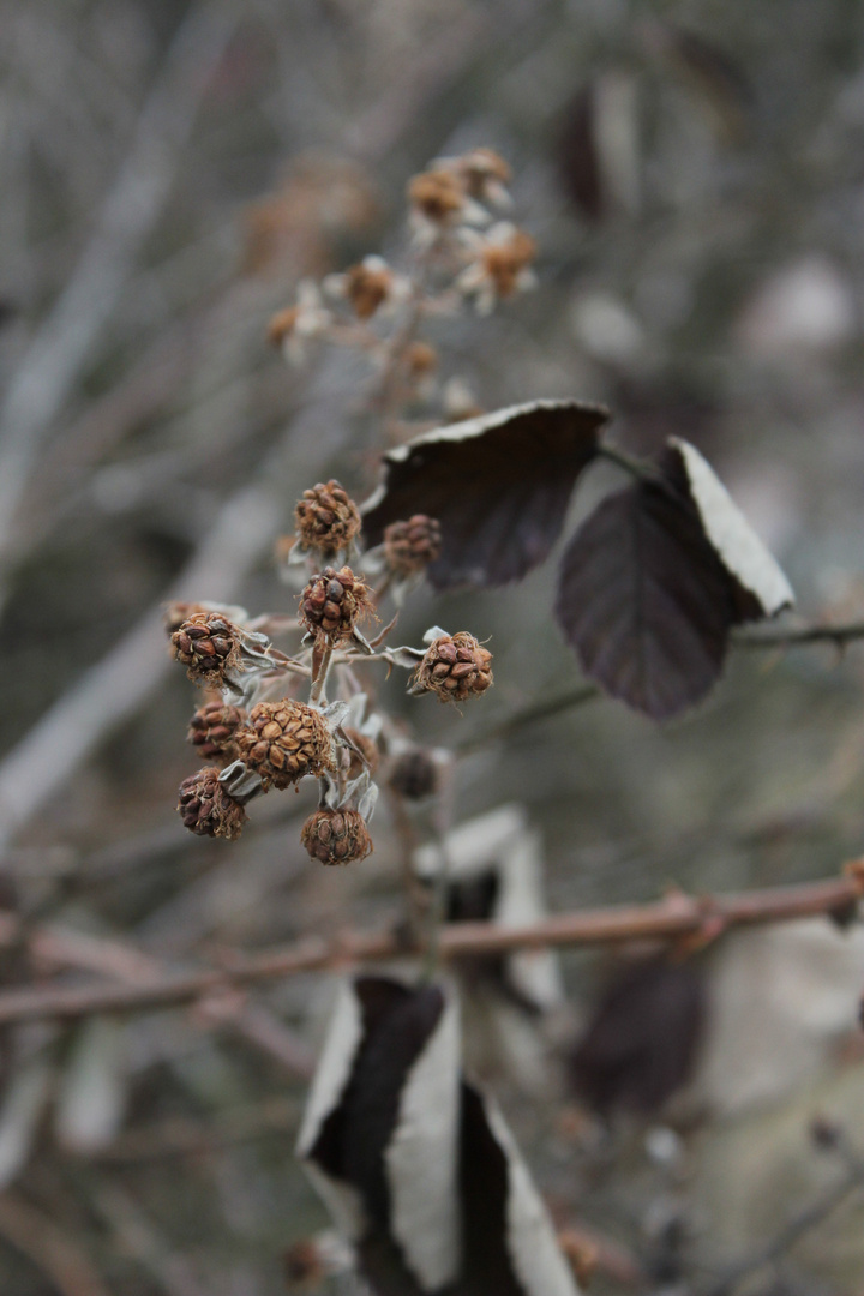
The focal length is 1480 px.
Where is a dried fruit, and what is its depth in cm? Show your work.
Location: (286, 743)
Edges: (237, 739), (331, 745)
Span in pixels = √((331 - 237)² + (745 - 739)²) = 94 px
Actual span ≈ 1.0 cm
Distance from the camera = focal length · actual span / span in pixels = 1480 · 1.0 / 94 = 15.7 cm
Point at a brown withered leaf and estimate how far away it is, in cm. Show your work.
Location: (665, 586)
Edges: (625, 700), (703, 459)
Span in pixels = √((703 - 625)² + (700 - 459)²) = 253 px
Actual span ≈ 3.4 cm
Distance from the camera = focal length · actual span / span in pixels = 1480 · 3.4 / 253 = 19.9 cm
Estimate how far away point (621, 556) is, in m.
0.204
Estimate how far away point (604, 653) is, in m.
0.199
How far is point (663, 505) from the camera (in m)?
0.201
